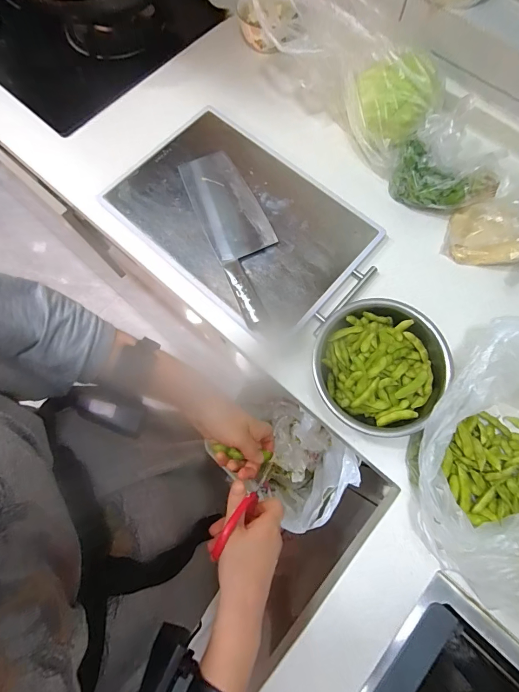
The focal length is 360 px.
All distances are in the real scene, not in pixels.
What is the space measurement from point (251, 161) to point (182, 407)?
46.1 cm

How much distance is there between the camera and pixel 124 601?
1.074ft

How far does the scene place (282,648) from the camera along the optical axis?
47.1 centimetres

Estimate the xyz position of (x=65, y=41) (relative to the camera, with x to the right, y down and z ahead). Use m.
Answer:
(-0.416, -0.658, 0.747)

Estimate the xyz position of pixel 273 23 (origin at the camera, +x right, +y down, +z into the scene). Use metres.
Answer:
(0.027, -0.606, 0.635)

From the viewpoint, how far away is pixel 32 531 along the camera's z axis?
0.773ft

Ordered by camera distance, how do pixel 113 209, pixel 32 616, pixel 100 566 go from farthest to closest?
pixel 113 209, pixel 100 566, pixel 32 616

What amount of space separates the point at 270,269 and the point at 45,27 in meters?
0.785

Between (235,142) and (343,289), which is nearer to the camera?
(343,289)

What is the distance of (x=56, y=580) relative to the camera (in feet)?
0.789

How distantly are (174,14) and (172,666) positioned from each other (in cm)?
103.6

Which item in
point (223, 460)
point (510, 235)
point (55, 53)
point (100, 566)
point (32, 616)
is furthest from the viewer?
point (55, 53)

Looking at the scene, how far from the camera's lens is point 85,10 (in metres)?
0.605

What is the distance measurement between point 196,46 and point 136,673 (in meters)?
1.001

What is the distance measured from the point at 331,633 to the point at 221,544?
213 millimetres

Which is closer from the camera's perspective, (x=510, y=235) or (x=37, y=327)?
(x=37, y=327)

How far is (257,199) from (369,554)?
1.815ft

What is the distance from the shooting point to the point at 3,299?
0.323 metres

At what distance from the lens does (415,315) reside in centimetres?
48.1

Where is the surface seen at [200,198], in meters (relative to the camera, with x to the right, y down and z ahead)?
(-0.099, -0.253, 0.599)

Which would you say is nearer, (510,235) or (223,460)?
(223,460)

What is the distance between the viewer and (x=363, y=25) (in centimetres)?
51.4

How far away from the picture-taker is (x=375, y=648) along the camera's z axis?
461 mm
